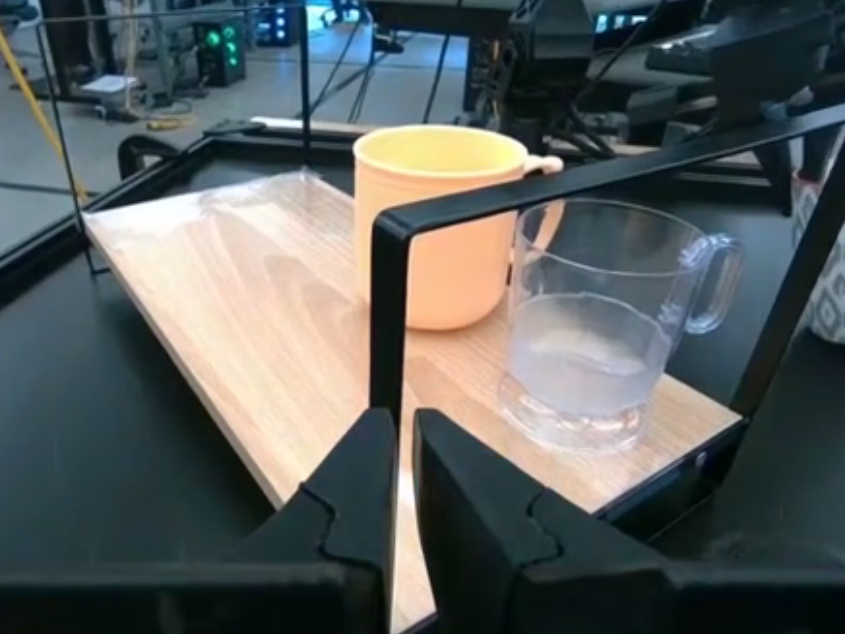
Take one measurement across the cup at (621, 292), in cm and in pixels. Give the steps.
Actual size ~ 10.7 cm
Opposite edges: (599, 451), (634, 205)
Size in the image = sqrt((634 - 599)**2 + (451 - 205)**2) = 248 px
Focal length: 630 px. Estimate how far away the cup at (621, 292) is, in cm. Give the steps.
Distance from the camera = focal length * actual size / size in the image = 630 * 10.7 / 248 = 27.2 cm
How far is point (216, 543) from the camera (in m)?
0.288
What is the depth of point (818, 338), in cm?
42.1
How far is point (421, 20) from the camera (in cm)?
108.8
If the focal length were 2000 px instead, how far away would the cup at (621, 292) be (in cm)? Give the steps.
Distance from the camera = focal length * actual size / size in the image = 2000 * 10.7 / 248 = 86.3 cm
